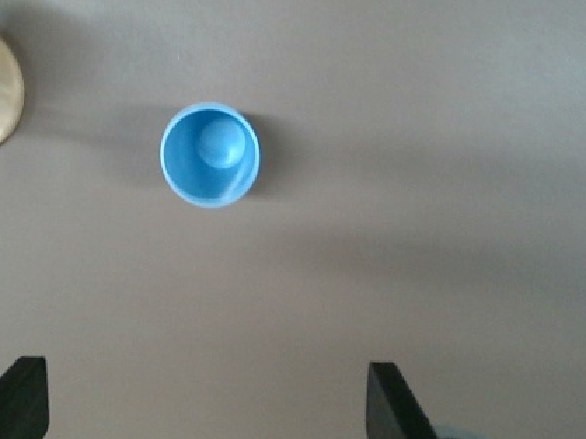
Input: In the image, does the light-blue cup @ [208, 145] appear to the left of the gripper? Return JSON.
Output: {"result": true}
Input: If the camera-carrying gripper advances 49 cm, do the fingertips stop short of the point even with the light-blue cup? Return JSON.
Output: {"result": false}
